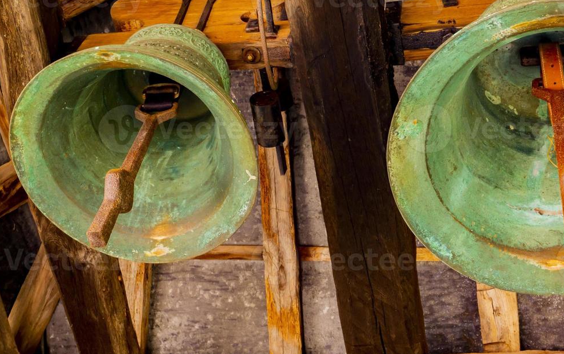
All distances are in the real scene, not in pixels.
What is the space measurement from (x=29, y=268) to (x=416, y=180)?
2454 millimetres

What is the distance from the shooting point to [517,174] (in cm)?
191

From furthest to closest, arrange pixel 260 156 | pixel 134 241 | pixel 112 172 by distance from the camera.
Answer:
1. pixel 260 156
2. pixel 134 241
3. pixel 112 172

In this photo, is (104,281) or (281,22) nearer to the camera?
(281,22)

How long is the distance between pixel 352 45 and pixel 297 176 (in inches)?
61.2

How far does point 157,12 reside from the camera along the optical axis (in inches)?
103

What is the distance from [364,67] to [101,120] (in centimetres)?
74

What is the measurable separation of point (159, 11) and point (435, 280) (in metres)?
1.81

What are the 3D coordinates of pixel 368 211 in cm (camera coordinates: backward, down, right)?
(-239, 10, 26)

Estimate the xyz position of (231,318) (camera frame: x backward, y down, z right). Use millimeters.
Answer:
(-3869, 682, -242)

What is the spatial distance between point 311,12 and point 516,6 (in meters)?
0.81

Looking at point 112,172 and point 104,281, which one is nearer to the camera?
point 112,172

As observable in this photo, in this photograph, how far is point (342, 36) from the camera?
2139 millimetres

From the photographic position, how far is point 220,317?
153 inches

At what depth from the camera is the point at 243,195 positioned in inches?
76.4

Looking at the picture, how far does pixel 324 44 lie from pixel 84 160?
71 cm

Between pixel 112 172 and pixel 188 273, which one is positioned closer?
pixel 112 172

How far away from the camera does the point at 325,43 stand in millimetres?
2161

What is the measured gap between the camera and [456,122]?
1.89 m

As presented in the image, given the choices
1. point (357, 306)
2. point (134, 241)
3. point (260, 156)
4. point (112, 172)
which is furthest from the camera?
point (260, 156)

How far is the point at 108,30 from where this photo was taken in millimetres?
3574

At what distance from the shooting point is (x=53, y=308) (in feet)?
12.1

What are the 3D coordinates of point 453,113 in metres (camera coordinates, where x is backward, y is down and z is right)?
(-1.87, -0.15, 0.41)
